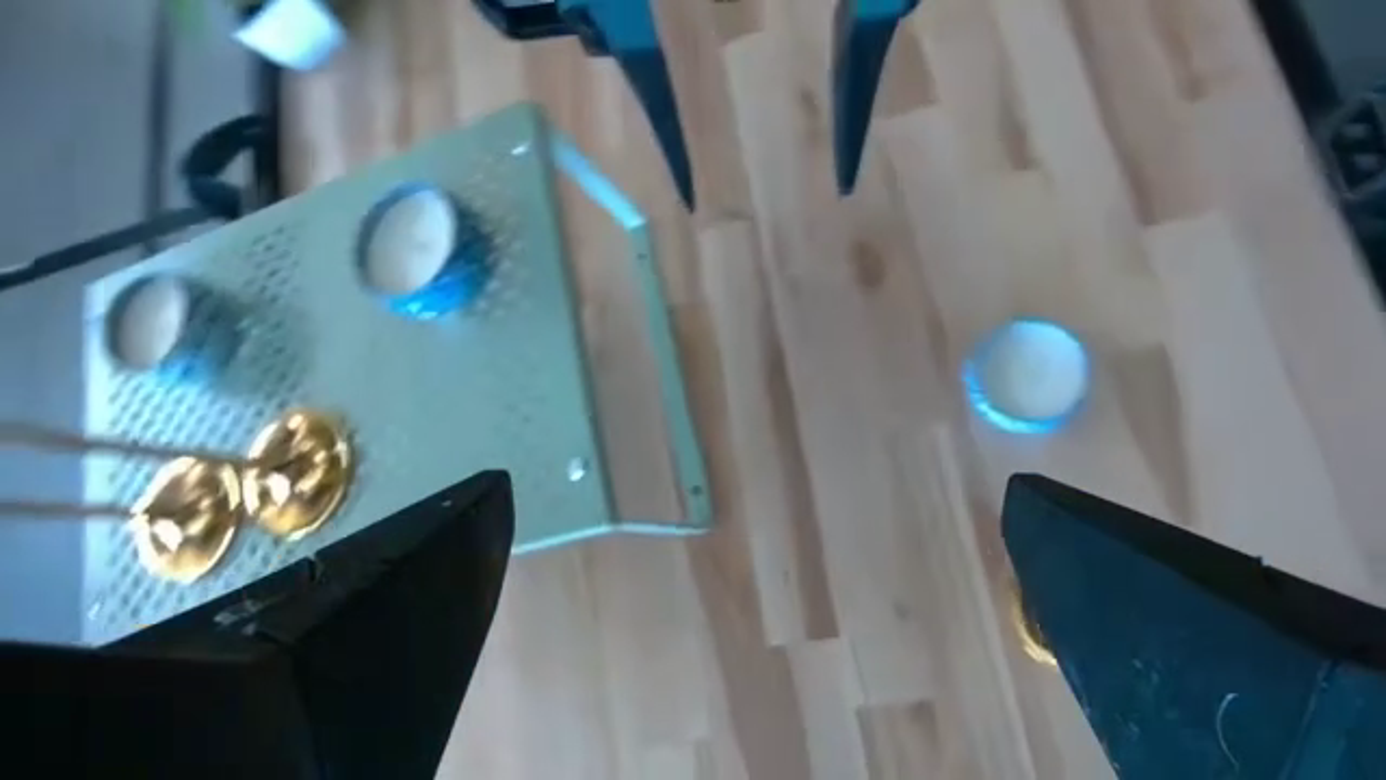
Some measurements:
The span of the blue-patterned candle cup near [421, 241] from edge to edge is 68mm.
